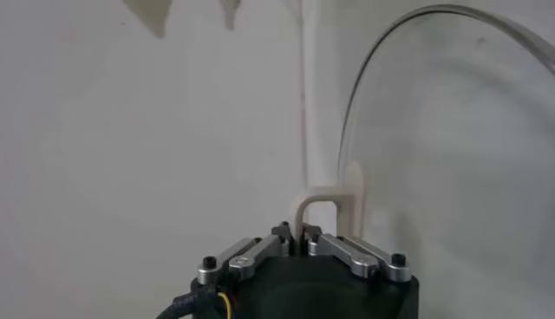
measured depth of the surface at x=294, y=148 = 56.6cm
depth to the surface at x=180, y=245 = 55.9cm
dist the surface at x=97, y=59 to the surface at x=30, y=74 = 11.0cm
point-to-point distance the surface at x=180, y=245–the surface at x=199, y=29 = 41.1cm
depth reading for the surface at x=30, y=74 = 48.1cm
the surface at x=188, y=139 → the surface at x=294, y=148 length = 20.3cm
